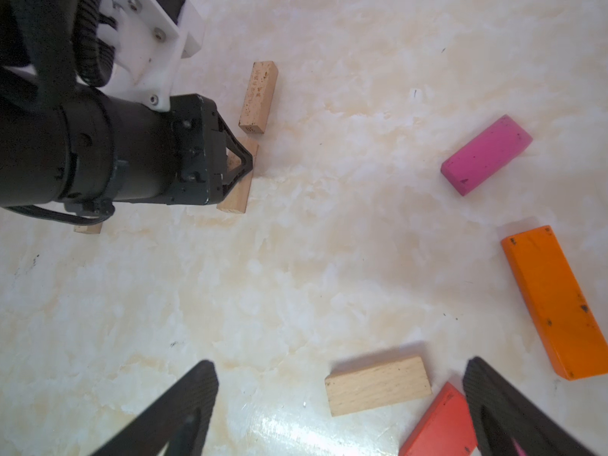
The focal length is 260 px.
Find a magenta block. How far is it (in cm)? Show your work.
Pixel: (487, 154)
Edge pixels: (473, 138), (498, 170)
Size in the image = sqrt((498 - 473)^2 + (170 - 138)^2) = 41 px
Actual size ≈ 3.0 cm
Depth = focal length * actual size / size in the image = 260 * 3.0 / 41 = 19.0 cm
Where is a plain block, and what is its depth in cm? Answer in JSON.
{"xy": [379, 384], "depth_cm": 18.7}
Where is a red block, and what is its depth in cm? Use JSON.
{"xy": [442, 422], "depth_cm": 17.1}
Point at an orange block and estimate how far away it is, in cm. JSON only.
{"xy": [558, 301], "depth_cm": 16.7}
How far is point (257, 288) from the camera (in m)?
0.24
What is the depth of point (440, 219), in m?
0.21
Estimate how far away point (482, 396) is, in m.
0.08
